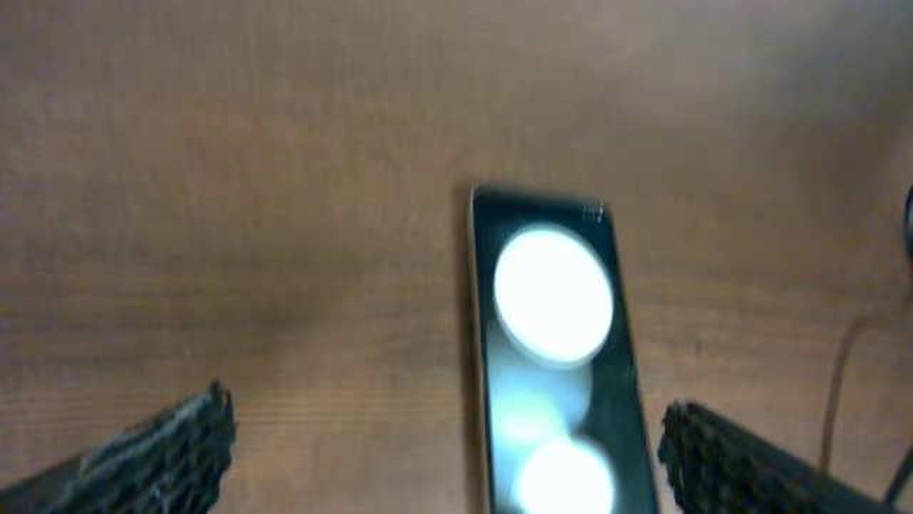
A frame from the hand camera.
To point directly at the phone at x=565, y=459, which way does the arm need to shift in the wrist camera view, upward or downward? Down.
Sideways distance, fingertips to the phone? 4.1 centimetres right.
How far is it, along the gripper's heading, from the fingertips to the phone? 5.0 centimetres.
